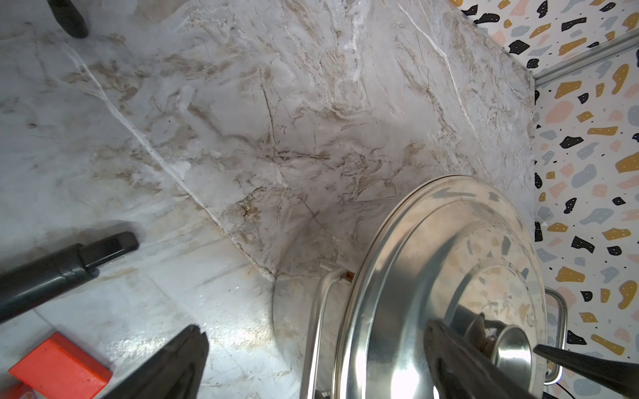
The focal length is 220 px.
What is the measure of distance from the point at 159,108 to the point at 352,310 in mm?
256

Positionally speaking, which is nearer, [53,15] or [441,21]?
[53,15]

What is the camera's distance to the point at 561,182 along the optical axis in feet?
2.051

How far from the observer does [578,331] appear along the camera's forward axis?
0.576 meters

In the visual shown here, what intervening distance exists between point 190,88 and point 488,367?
1.005ft

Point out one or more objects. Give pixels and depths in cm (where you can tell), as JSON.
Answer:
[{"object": "loop handle", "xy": [322, 311]}, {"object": "black marker", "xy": [66, 266], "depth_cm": 17.7}]

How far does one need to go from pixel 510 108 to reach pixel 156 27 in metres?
0.741

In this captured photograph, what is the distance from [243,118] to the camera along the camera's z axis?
0.876ft

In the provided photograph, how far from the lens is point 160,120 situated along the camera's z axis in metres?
0.230

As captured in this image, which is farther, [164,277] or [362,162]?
[362,162]

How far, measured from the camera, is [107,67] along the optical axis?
21.2 centimetres

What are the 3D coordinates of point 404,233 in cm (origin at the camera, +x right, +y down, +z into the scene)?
(6.0, 1.7, 15.1)

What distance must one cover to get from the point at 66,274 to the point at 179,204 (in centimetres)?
9.4

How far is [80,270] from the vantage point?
7.10 inches

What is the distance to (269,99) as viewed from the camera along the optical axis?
0.926 ft

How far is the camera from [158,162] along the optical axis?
8.96 inches

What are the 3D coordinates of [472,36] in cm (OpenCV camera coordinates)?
(35.2, -35.9, 50.2)
